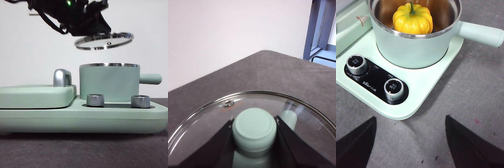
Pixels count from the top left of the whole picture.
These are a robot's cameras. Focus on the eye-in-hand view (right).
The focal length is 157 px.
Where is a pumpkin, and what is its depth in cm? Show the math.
Position in the image: (412, 19)
Endpoints: (392, 18), (432, 18)
Apparent size = 432 - 392 = 40 px
Actual size ~ 7.8 cm
Distance = focal length * actual size / apparent size = 157 * 7.8 / 40 = 30.6 cm
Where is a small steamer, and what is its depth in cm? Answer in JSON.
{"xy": [415, 48], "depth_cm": 25.4}
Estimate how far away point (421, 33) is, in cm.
30.5
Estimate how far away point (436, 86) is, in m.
0.351
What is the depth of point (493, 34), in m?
0.268
